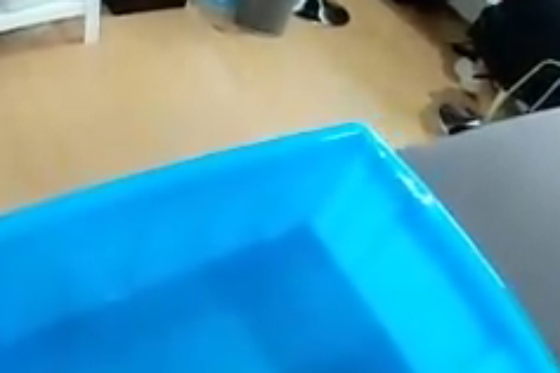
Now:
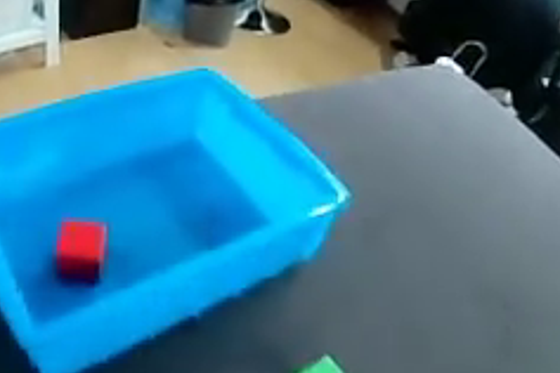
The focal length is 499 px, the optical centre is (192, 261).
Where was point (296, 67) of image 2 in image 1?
[356, 68]
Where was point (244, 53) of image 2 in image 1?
[301, 44]
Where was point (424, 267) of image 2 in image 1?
out of view
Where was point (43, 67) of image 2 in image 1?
[80, 43]
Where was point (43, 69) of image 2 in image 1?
[80, 45]
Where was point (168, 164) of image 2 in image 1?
[272, 264]
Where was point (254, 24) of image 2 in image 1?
[310, 13]
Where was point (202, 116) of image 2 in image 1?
[330, 197]
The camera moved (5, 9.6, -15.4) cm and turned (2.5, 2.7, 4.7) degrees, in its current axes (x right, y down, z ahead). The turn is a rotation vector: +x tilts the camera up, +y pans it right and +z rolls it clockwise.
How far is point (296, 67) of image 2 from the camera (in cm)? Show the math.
In image 1: (356, 68)
Lens distortion: too large to triangulate
Depth ≈ 199.0 cm
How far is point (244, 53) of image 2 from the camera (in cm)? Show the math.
In image 1: (301, 44)
Lens distortion: too large to triangulate
Depth ≈ 199.7 cm
